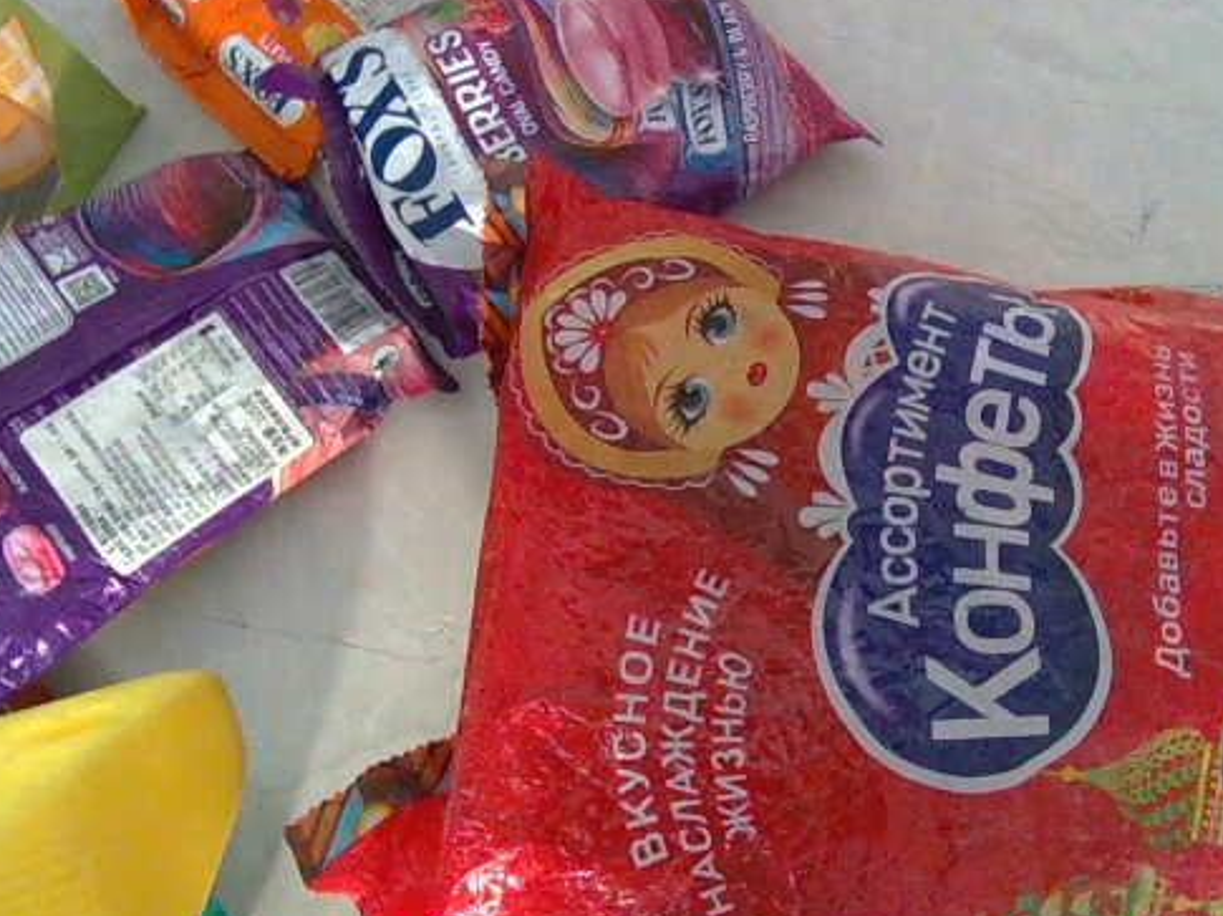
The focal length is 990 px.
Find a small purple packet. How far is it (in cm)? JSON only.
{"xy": [611, 56], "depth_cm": 31.1}
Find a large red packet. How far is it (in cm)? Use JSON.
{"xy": [886, 604], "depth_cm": 20.7}
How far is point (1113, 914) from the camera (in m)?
0.20
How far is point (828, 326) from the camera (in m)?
0.24
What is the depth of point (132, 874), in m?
0.08
